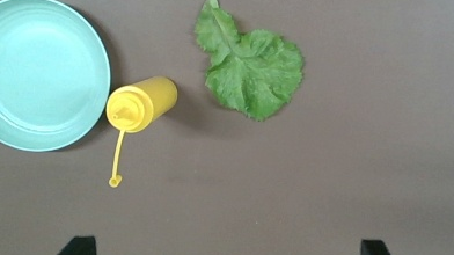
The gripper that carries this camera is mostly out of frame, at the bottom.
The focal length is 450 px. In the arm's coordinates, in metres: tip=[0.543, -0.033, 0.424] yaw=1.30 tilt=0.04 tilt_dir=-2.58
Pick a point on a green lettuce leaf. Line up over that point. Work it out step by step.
Green lettuce leaf: pixel (255, 72)
Spot straight below the gripper: (260, 103)
Gap right in the image ≈ -0.005 m
Gap up in the image ≈ 0.041 m
Image right, in the arm's axes = (cos(yaw), sin(yaw)) = (cos(1.30), sin(1.30)) = (0.267, 0.964)
Image up, in the arm's axes = (-sin(yaw), cos(yaw)) = (-0.964, 0.267)
Move = gap right × image right + gap up × image up = -0.005 × (0.267, 0.964) + 0.041 × (-0.964, 0.267) = (-0.041, 0.006) m
New position = tip + move = (0.543, -0.033) + (-0.041, 0.006) = (0.502, -0.027) m
Length of the move = √((-0.041)² + 0.006²) = 0.041 m
Lined up before moving (within 0.02 m)? 0.041 ≥ 0.02, so no
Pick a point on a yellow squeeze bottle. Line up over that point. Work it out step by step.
Yellow squeeze bottle: pixel (137, 104)
Spot straight below the gripper: (260, 103)
Gap right in the image ≈ -0.116 m
Gap up in the image ≈ 0.019 m
Image right, in the arm's axes = (cos(yaw), sin(yaw)) = (cos(1.30), sin(1.30)) = (0.267, 0.964)
Image up, in the arm's axes = (-sin(yaw), cos(yaw)) = (-0.964, 0.267)
Move = gap right × image right + gap up × image up = -0.116 × (0.267, 0.964) + 0.019 × (-0.964, 0.267) = (-0.049, -0.107) m
New position = tip + move = (0.543, -0.033) + (-0.049, -0.107) = (0.494, -0.140) m
Length of the move = √((-0.049)² + (-0.107)²) = 0.118 m
Lined up before moving (within 0.02 m)? 0.118 ≥ 0.02, so no
